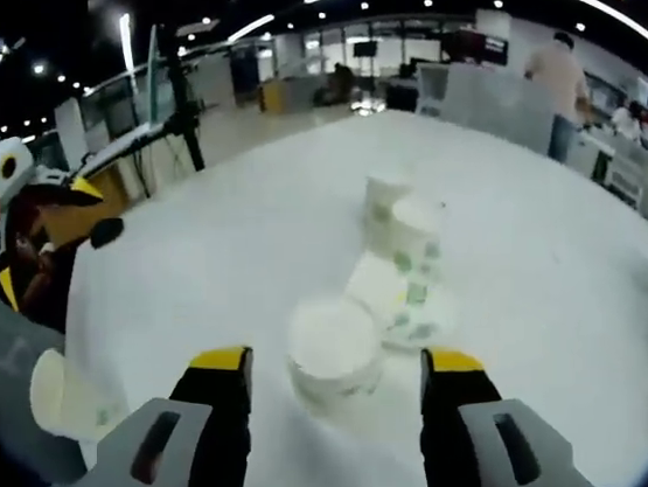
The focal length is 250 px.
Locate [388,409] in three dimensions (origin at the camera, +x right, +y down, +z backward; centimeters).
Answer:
(4.7, 12.4, -15.1)

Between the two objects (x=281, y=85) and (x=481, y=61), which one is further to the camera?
(x=281, y=85)

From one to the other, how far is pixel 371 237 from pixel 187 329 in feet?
0.746

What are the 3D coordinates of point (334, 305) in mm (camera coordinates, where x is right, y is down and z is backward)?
(6, 34, -135)

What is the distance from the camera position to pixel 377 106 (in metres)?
4.193

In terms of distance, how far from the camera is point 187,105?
52.6 cm

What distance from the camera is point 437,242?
19.0cm

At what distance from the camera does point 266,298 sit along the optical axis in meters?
0.245

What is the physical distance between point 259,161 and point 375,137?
0.317 metres

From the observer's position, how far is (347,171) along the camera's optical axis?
45.8 cm

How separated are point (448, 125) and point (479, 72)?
0.259m

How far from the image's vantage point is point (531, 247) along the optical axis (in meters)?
0.258

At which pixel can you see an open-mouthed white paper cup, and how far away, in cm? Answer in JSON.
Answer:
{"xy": [333, 353], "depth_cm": 11.5}

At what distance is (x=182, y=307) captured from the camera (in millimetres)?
240

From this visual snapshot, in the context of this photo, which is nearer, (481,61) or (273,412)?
(273,412)

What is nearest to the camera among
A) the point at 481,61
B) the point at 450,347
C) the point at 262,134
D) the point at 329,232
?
the point at 450,347

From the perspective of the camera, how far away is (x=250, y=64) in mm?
4446

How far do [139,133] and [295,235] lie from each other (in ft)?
1.561
